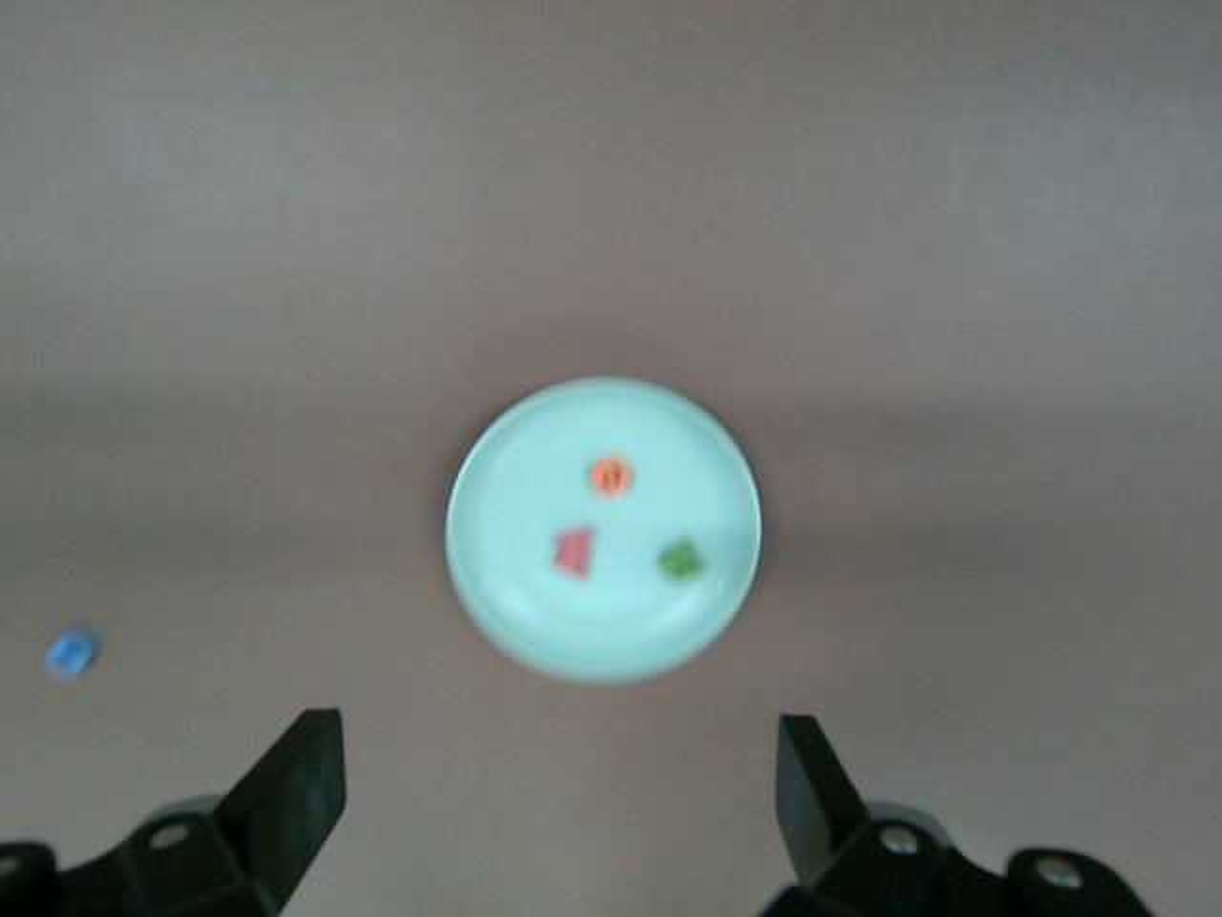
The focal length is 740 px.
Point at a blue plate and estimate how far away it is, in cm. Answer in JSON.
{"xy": [604, 526], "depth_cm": 48.9}
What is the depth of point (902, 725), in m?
0.535
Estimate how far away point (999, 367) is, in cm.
47.2
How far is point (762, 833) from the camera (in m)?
0.556
